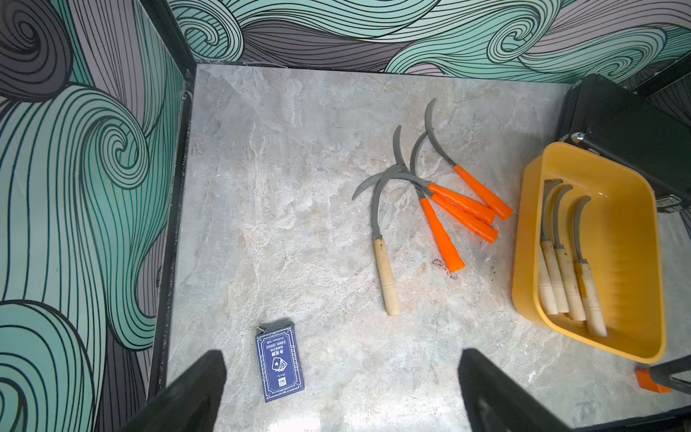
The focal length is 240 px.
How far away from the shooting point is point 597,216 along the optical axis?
54.1cm

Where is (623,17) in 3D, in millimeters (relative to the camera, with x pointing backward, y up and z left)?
(-518, 405, -603)

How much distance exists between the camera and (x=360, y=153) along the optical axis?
51.0cm

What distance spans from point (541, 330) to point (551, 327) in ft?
0.307

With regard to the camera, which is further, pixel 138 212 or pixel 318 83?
pixel 318 83

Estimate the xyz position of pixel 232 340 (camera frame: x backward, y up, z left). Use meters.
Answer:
(-0.394, -0.182, 0.177)

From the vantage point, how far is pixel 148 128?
16.74 inches

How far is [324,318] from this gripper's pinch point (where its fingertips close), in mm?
343

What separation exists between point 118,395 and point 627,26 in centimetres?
115.6

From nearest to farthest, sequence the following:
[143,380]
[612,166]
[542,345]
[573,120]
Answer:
[143,380] → [542,345] → [612,166] → [573,120]

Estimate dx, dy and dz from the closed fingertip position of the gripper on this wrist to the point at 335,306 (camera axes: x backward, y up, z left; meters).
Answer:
(-0.331, -0.092, 0.010)

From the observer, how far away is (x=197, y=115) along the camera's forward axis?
1.595 ft

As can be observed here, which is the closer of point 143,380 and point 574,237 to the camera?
point 143,380

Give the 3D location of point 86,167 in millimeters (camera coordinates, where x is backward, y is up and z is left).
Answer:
(-306, 63, 322)

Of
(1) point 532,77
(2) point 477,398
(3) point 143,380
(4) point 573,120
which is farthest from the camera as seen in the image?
(1) point 532,77

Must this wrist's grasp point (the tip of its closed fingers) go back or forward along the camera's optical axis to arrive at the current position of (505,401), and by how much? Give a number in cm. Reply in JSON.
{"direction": "back", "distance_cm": 2.6}

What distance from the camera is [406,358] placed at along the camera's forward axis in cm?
42.1

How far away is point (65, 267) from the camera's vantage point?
27.7cm

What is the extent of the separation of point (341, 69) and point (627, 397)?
851 millimetres

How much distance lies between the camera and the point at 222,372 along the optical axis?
3.60 inches

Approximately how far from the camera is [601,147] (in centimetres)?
51.7

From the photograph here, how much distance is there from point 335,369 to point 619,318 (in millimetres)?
563

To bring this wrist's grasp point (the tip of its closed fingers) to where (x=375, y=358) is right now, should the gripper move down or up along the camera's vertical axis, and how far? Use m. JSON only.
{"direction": "down", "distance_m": 0.170}

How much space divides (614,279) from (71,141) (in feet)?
3.058

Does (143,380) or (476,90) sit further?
(476,90)

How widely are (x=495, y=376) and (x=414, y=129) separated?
21.06 inches

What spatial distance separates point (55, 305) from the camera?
0.266m
